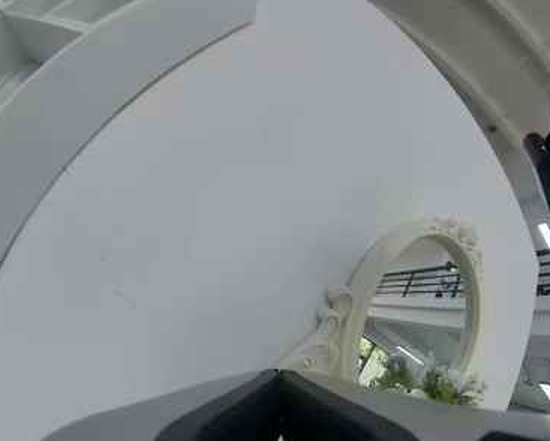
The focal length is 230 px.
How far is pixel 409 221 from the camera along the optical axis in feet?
2.097

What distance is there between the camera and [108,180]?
50.7 centimetres

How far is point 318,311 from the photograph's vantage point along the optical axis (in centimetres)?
49.8

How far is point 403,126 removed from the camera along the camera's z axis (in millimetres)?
768

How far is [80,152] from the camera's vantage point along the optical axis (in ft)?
1.692

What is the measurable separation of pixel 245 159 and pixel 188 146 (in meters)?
0.153

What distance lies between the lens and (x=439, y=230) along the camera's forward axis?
1.953 feet

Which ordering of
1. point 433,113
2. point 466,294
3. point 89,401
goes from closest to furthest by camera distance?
point 89,401, point 466,294, point 433,113

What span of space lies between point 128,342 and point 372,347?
607 millimetres

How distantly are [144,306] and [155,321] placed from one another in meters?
0.041

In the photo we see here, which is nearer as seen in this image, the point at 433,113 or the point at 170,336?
the point at 170,336

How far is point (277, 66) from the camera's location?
2.401ft

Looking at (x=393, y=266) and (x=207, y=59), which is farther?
(x=207, y=59)

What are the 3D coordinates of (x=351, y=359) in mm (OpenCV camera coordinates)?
(174, 308, 434)

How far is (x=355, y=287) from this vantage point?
508 mm

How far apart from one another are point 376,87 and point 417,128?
0.220 meters

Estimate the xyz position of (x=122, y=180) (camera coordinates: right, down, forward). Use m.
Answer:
(-0.379, -0.110, 0.514)

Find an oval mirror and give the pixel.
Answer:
[415,314]
